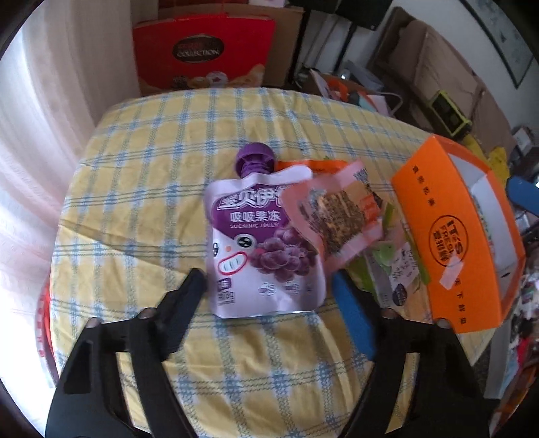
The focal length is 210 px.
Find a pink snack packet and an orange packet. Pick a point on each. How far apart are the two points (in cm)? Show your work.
Pink snack packet: pixel (336, 212), depth ≈ 12.3 cm
Orange packet: pixel (319, 166), depth ≈ 14.3 cm
Gap across the image ≈ 3.3 cm
Depth gap = 14.3 - 12.3 = 2.0 cm
Straight-line distance = √(gap across the image² + depth gap²) = √(3.3² + 2.0²) = 3.9 cm
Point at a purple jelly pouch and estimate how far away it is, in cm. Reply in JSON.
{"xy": [262, 268], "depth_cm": 10.5}
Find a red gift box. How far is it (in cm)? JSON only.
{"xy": [191, 51], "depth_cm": 32.4}
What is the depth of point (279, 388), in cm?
9.7
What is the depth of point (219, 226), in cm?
12.4
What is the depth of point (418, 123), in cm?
53.1
